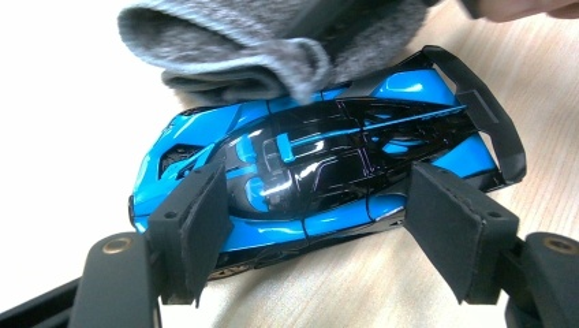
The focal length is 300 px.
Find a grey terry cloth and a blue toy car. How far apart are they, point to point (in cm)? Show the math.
Grey terry cloth: pixel (230, 47), depth ≈ 12.4 cm
Blue toy car: pixel (318, 157), depth ≈ 11.5 cm
Gap across the image ≈ 5.9 cm
Depth gap = 12.4 - 11.5 = 0.9 cm
Distance = sqrt(gap across the image^2 + depth gap^2) = sqrt(5.9^2 + 0.9^2) = 6.0 cm
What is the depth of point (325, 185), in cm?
11.2
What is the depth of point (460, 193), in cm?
7.3
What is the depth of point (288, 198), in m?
0.110
